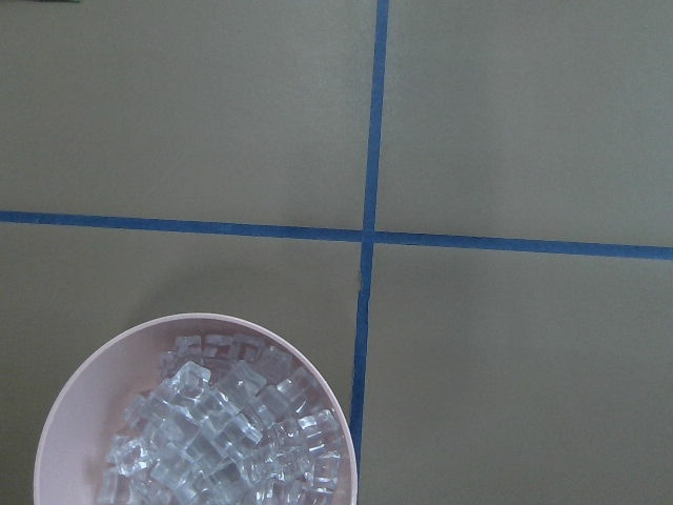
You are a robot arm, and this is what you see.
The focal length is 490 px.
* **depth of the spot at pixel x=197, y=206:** 42.2 centimetres.
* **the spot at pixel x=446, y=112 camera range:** 42.0 centimetres.
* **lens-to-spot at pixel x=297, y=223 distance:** 41.5 centimetres.
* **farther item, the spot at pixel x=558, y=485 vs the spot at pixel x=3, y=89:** The spot at pixel x=3, y=89.
